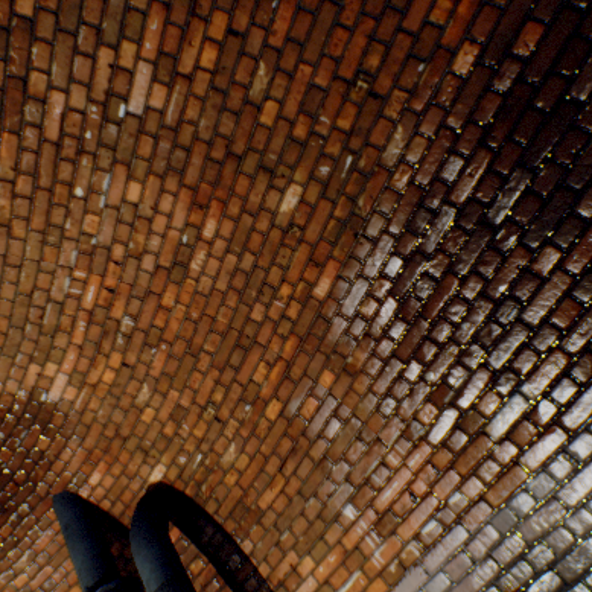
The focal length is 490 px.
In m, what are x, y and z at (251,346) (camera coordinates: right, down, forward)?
(-0.29, 0.32, 3.07)

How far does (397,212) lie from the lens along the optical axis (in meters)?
2.45

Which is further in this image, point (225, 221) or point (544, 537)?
point (225, 221)

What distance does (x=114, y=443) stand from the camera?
11.8 feet

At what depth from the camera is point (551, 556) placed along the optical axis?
224 centimetres

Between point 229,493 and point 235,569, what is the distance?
0.57m

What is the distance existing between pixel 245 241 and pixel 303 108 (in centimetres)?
79

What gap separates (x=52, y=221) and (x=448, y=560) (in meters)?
2.81

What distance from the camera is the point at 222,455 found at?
3.43 m

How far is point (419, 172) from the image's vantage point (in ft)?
7.70

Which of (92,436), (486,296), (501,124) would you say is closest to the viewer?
(501,124)

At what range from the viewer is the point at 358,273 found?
8.65ft

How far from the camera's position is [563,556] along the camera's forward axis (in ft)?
7.23

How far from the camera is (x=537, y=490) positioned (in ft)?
7.38

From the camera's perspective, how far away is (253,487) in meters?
3.38

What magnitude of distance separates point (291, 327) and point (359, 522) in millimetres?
1214

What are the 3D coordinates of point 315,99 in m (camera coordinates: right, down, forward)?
(0.09, -0.96, 2.38)

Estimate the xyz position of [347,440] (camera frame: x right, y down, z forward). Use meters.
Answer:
(0.29, 0.85, 2.92)

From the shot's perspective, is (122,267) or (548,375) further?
(122,267)

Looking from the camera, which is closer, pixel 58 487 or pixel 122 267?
pixel 122 267

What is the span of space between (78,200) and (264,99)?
118 centimetres

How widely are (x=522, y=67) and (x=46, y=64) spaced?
7.00ft

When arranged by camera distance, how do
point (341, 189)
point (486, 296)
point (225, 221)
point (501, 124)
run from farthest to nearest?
point (225, 221) → point (341, 189) → point (486, 296) → point (501, 124)
